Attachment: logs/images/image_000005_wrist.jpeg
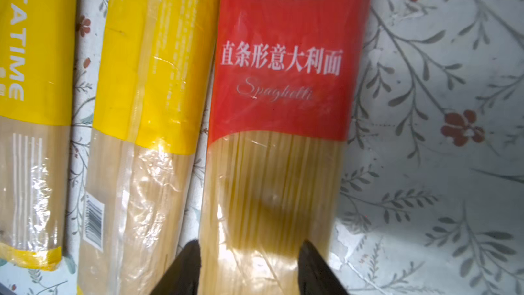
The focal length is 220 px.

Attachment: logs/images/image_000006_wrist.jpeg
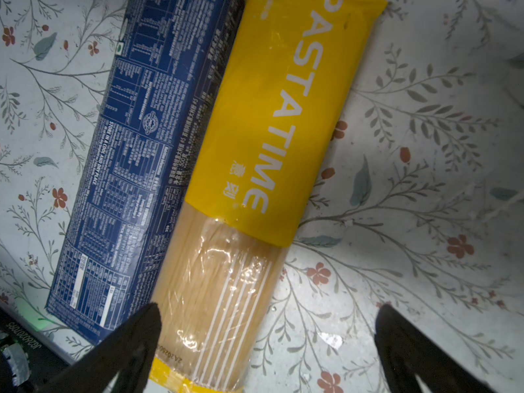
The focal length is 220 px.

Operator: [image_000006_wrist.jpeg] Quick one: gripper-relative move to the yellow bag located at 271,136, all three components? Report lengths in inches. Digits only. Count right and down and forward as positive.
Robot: (0.1, -2.2, 2.8)
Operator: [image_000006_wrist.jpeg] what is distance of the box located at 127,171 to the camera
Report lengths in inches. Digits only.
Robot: 5.9
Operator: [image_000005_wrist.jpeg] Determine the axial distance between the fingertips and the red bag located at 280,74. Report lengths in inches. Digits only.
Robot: 2.0
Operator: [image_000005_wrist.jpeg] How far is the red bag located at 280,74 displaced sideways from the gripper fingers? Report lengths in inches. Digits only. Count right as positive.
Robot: 0.7
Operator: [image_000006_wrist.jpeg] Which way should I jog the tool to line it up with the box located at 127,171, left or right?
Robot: left
